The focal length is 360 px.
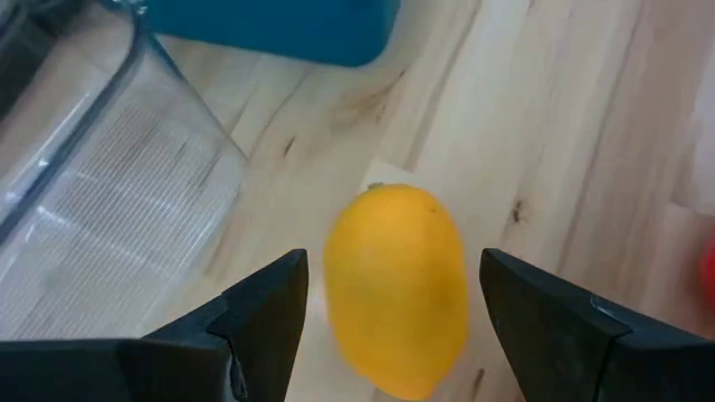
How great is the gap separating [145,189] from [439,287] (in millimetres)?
164

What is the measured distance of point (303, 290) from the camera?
9.9 centimetres

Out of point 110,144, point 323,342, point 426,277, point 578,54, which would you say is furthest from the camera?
point 110,144

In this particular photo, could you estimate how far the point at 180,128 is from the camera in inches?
7.86

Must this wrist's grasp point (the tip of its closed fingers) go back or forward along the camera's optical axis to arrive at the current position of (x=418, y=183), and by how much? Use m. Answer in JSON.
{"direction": "forward", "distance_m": 0.063}

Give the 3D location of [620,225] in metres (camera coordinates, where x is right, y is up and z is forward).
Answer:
(0.113, -0.009, 0.155)

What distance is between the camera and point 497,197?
0.17 metres

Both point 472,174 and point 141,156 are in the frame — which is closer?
point 472,174

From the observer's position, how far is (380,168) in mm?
178

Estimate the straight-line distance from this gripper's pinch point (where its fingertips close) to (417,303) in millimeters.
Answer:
15

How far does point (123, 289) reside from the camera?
0.587ft

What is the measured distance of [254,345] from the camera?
6.8cm

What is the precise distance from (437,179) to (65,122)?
0.715 feet

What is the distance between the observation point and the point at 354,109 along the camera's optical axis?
7.41 inches

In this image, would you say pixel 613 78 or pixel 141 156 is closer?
pixel 613 78

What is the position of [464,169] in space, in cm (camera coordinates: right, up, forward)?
(4.9, 1.7, 17.2)

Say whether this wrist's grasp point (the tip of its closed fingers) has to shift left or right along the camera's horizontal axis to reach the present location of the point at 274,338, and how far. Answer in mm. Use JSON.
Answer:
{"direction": "left", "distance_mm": 29}

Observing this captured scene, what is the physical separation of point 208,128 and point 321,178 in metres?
0.07

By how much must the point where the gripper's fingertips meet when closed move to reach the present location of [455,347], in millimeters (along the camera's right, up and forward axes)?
(21, -29, 11)

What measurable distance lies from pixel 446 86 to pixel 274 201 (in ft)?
0.34

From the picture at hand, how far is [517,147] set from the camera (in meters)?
0.17

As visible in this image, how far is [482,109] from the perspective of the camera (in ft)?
0.58

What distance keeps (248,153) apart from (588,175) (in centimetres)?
16.5

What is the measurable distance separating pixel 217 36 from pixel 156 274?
0.13 m

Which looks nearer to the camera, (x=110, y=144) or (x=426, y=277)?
(x=426, y=277)

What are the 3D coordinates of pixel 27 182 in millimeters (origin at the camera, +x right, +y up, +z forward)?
(-190, 13, 204)

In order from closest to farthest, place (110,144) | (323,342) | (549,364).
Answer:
(549,364)
(323,342)
(110,144)
